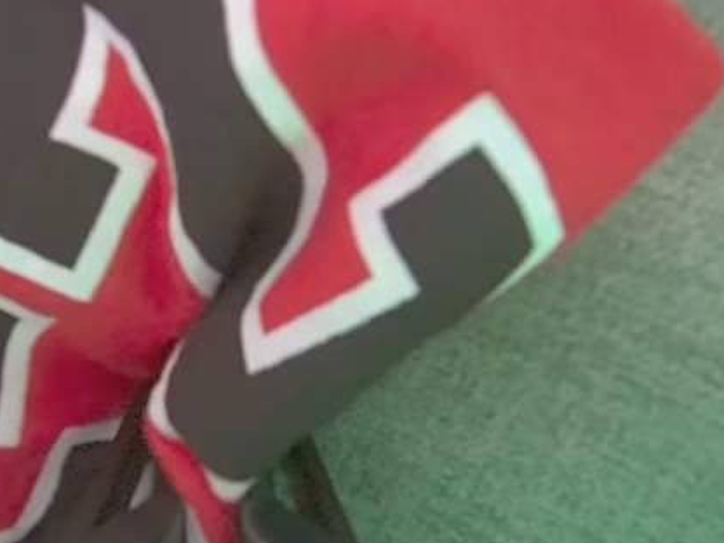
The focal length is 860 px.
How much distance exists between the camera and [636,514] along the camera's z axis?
0.294 feet

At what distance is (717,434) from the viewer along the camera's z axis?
87mm

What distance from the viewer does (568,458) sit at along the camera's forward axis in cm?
9.0

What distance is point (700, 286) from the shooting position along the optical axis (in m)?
0.085
